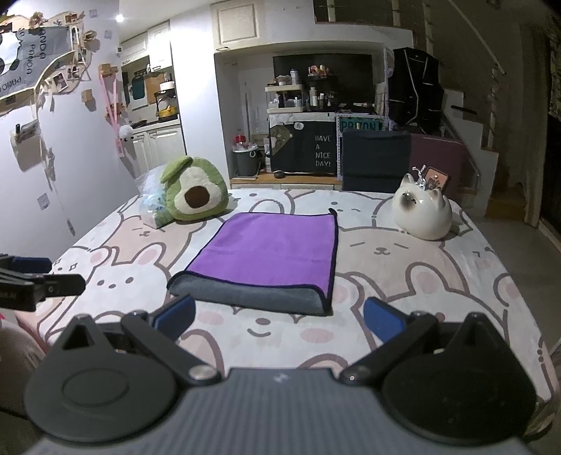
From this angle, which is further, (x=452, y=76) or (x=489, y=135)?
(x=489, y=135)

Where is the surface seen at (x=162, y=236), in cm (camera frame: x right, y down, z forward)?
(-30.9, -0.3, 63.9)

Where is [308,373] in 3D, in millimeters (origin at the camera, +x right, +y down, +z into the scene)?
(7, 33, 57)

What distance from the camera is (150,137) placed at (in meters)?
2.321

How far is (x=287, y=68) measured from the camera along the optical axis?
2098mm

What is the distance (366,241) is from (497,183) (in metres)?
2.571

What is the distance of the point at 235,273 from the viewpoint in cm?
48.8

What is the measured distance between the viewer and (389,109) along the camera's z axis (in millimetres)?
1740

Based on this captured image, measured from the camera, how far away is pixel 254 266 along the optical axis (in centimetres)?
50.1

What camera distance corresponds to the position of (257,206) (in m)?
0.741

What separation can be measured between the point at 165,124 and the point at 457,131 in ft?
8.801

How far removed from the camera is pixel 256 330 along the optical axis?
377 millimetres

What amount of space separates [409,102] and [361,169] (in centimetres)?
96.6

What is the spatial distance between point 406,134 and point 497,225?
1.619 meters

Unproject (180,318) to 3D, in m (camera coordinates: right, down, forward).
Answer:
(-0.047, 0.038, 0.111)

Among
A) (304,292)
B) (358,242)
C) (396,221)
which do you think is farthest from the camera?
(396,221)

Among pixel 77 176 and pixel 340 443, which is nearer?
pixel 340 443

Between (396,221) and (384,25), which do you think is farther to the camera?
(384,25)

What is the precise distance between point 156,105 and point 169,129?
622 millimetres

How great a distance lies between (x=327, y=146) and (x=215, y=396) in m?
2.290

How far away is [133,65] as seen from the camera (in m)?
2.114

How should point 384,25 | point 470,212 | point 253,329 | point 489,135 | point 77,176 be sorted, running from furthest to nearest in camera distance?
point 470,212 → point 489,135 → point 384,25 → point 77,176 → point 253,329

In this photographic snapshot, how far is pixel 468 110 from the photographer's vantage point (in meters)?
1.545
